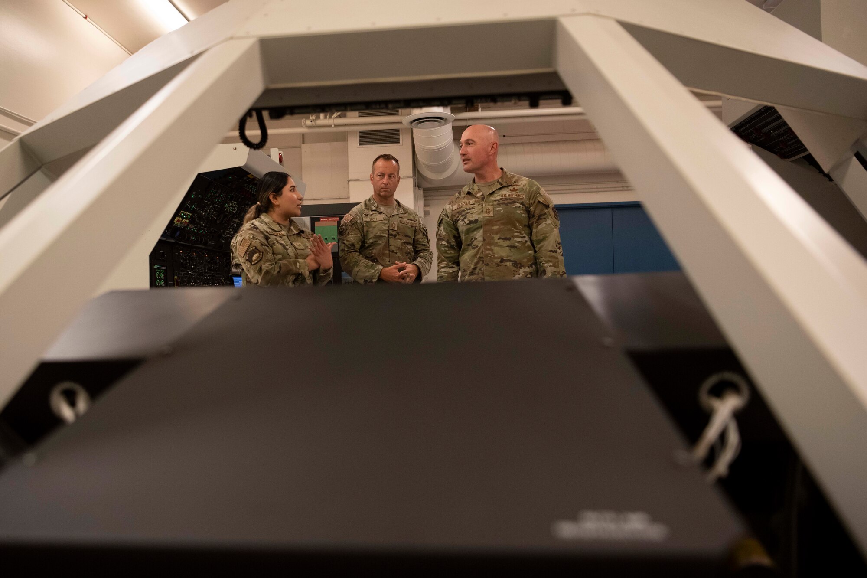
Question: Estimate the camera's range to the white rope loop @ column 720, row 422. Answer in m.
Answer: Approximately 0.906 m.

Question: In this picture, how far from the camera is the surface at column 431, row 30 (m)?
Answer: The depth is 1.296 m.

Question: 2 m — is the surface at column 279, row 414 closer than that to the camera? (Y/N)
Answer: Y

Question: The white rope loop @ column 720, row 422 is how far from the surface at column 66, row 491 (m)?
Answer: Around 0.942 m, point to point.

Question: Estimate depth: the surface at column 805, row 384. Answer in m.
Answer: Roughly 0.846 m from the viewpoint.

Question: What's the range from the camera to the surface at column 66, row 491 (m)?
Answer: Close to 0.852 m.

Question: Can you measure the surface at column 431, row 30 to the surface at column 805, row 384 (m)?
Answer: approx 0.965 m

